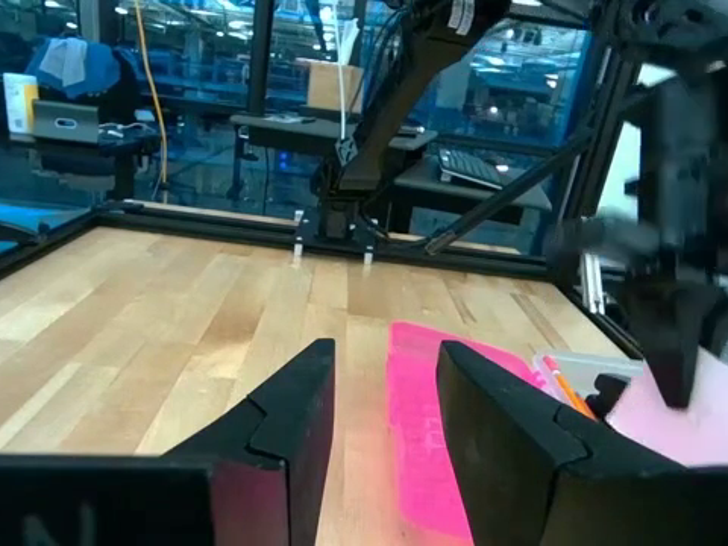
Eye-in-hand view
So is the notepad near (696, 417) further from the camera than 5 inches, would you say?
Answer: yes
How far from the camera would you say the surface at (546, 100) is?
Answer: 120 inches
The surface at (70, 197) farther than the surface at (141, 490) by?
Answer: 101 inches
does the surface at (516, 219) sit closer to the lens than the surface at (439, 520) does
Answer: no
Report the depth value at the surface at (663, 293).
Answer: 11 inches
